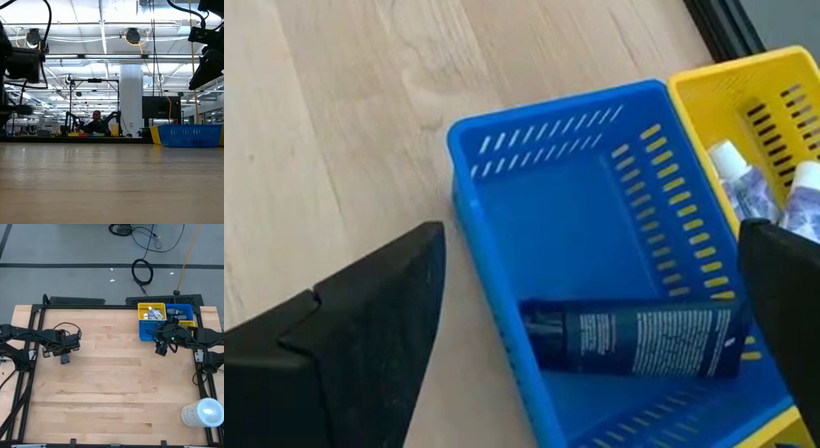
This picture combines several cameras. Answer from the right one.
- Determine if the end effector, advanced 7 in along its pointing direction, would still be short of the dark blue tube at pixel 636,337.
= no
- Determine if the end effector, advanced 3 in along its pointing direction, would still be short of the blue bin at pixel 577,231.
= yes
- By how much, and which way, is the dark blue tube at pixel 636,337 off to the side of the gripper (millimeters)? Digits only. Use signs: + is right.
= 29
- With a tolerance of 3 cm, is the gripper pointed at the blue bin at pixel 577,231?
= no
